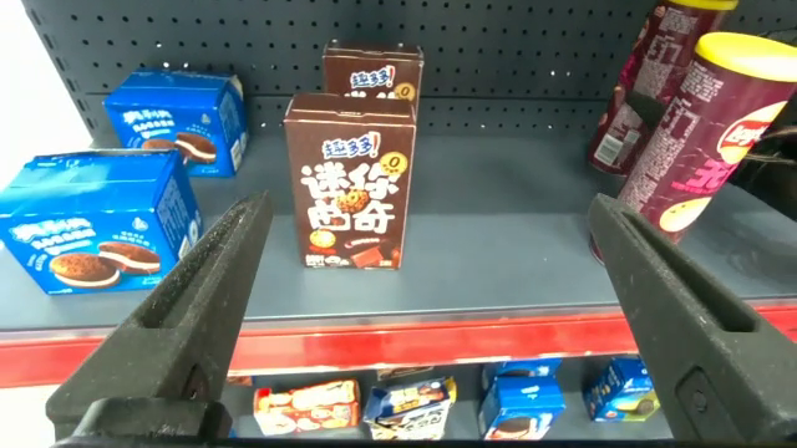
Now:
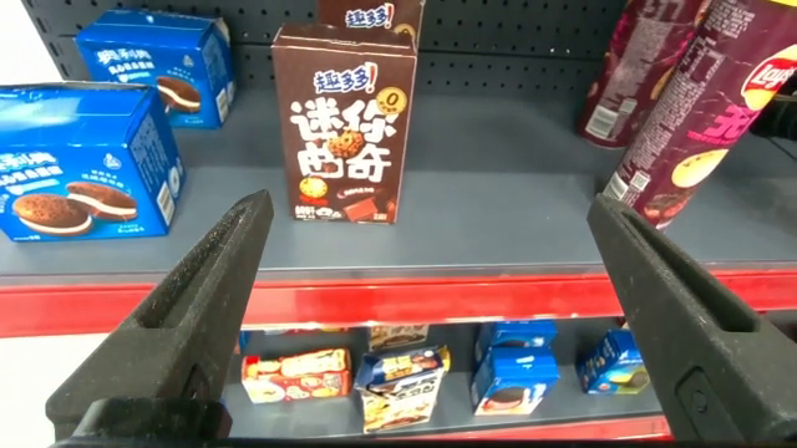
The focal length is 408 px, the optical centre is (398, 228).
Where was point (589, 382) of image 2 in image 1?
[596, 410]
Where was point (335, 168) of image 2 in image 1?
[343, 222]
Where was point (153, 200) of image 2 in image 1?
[175, 255]
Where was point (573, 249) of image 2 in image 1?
[569, 290]
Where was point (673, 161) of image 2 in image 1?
[660, 208]
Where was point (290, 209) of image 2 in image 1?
[301, 258]
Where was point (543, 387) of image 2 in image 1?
[549, 417]
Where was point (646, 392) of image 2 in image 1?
[655, 420]
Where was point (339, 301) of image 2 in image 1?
[348, 346]
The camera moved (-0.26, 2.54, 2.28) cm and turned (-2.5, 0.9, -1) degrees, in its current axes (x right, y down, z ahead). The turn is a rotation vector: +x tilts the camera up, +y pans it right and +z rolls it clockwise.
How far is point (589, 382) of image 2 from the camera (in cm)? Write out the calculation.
Match in image 1: (596, 410)
Lens distortion: small
Corrected for the turn = (596, 410) rotated by (2.5, -0.9, 1) degrees = (582, 391)
Disparity in y = 391 − 382 = 9 px, too small to triangulate
Depth by eye ≈ 71.1 cm
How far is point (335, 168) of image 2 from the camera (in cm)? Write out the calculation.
Match in image 1: (343, 222)
Lens distortion: small
Corrected for the turn = (343, 222) rotated by (2.5, -0.9, 1) degrees = (337, 203)
Disparity in y = 203 − 168 = 35 px
Pixels from centre = 203 − 228 = -25 px
Depth = (focal length × move down − pixels from centre × move ahead) / disparity = (408 × 2.54 − (-25) × 2.28) / 35 = (1036.32 − (-57)) / 35 = 1093.32 / 35 = 31.2 cm
